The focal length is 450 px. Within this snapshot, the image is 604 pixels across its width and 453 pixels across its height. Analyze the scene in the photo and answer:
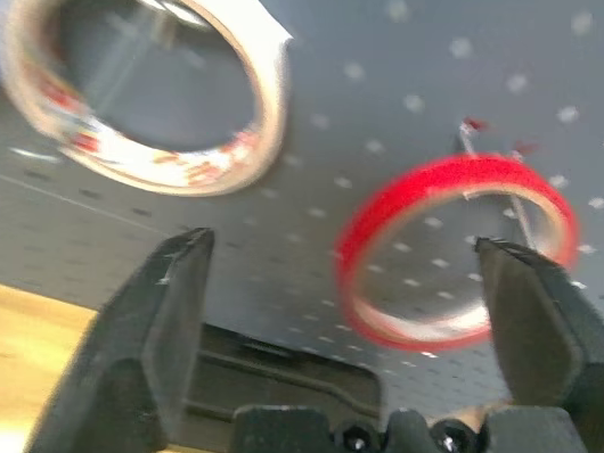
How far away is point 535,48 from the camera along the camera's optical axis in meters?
0.149

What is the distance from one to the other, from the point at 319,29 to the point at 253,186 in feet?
0.273

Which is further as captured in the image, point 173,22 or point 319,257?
point 319,257

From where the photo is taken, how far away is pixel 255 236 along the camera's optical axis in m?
0.245

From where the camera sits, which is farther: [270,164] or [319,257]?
[319,257]

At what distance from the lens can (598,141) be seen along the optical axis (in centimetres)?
17.6

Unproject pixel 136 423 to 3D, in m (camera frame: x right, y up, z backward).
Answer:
(-0.030, -0.036, -0.081)

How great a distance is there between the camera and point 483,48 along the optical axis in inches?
5.94

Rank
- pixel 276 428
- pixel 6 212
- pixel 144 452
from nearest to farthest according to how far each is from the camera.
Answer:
pixel 276 428 → pixel 144 452 → pixel 6 212

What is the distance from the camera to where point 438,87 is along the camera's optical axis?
0.164 metres

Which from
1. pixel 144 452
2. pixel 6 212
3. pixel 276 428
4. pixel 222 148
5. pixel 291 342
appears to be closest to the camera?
pixel 276 428

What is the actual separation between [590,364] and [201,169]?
0.162 meters

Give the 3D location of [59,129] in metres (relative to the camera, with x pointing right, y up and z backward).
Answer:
(-0.093, 0.037, -0.173)

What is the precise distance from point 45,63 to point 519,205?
19.8 cm

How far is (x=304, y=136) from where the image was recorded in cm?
18.7

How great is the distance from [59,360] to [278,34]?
270mm

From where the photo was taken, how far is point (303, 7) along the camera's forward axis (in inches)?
5.74

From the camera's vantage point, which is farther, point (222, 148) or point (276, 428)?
point (222, 148)

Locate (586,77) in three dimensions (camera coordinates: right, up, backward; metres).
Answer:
(0.100, 0.052, -0.155)

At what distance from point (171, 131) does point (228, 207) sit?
52 mm

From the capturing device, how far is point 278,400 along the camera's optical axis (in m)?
0.323

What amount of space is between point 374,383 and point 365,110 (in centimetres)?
25.5

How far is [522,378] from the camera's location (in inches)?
3.75
